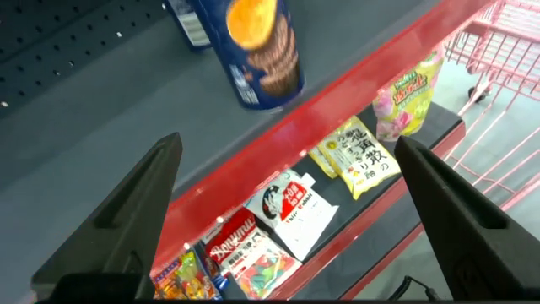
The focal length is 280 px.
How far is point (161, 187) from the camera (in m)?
0.103
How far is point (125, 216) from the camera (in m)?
0.082
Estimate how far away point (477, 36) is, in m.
0.587
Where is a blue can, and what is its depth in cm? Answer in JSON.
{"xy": [246, 24], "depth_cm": 17.8}
